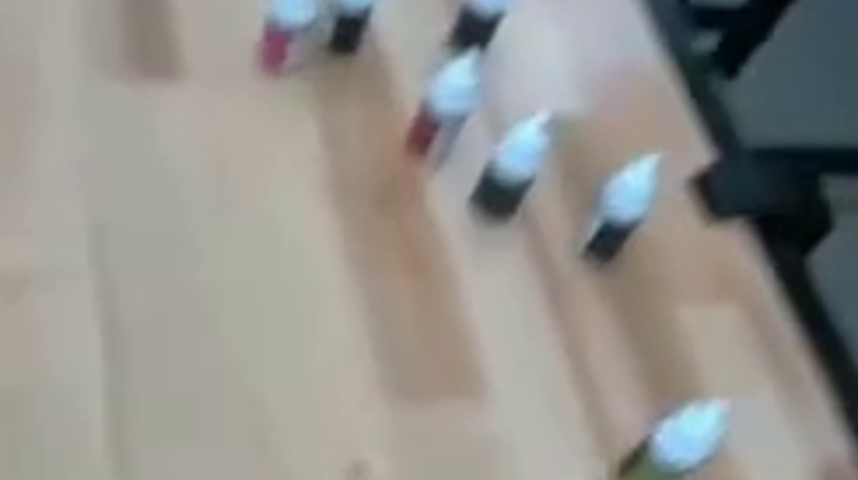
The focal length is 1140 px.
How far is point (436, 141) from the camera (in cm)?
45.5
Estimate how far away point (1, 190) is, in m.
0.406
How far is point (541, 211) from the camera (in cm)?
46.2
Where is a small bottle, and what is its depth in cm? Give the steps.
Pixel: (625, 197)
Endpoints: (593, 261), (646, 154)
Size in the image = √((646 − 593)² + (261 − 154)²) = 119 px
Actual size ≈ 4.8 cm
Depth = focal length × actual size / size in the image = 1140 × 4.8 / 119 = 46.0 cm
